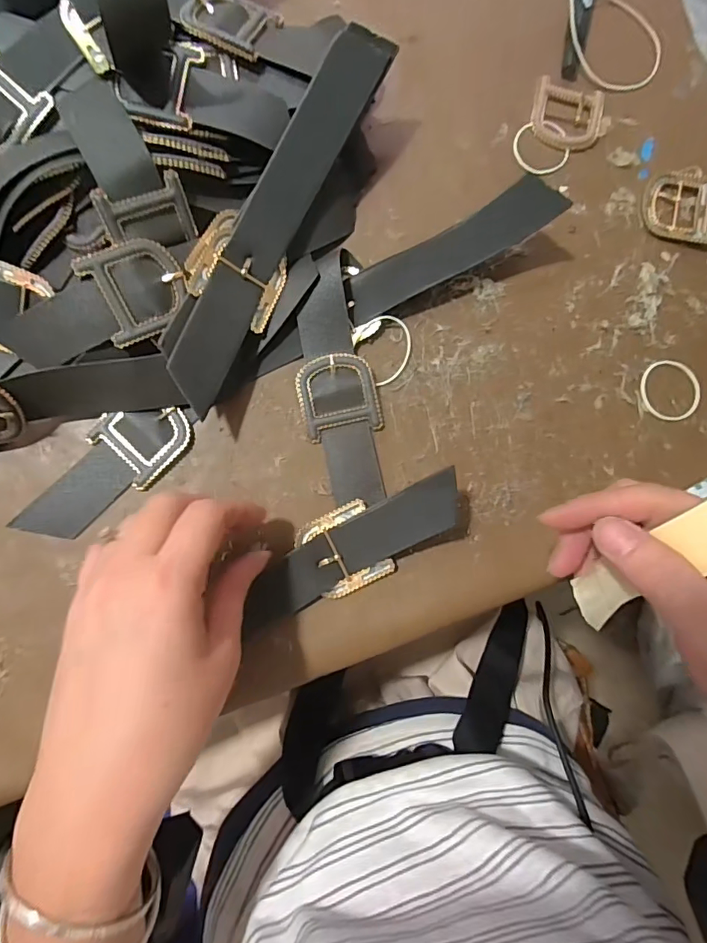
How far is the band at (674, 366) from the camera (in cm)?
31.8
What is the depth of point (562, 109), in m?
0.33
